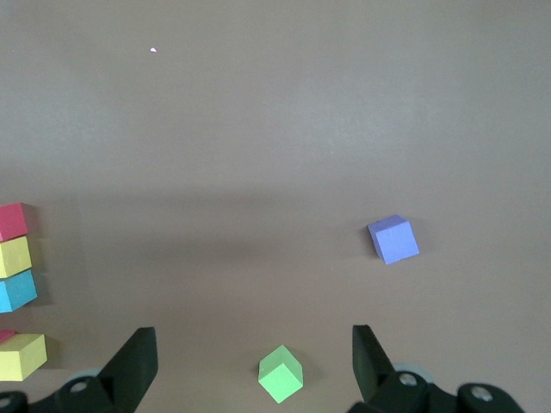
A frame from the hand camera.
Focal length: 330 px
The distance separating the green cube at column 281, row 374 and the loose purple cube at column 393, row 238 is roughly 312mm.
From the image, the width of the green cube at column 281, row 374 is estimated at 81mm.
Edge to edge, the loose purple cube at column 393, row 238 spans 65mm.
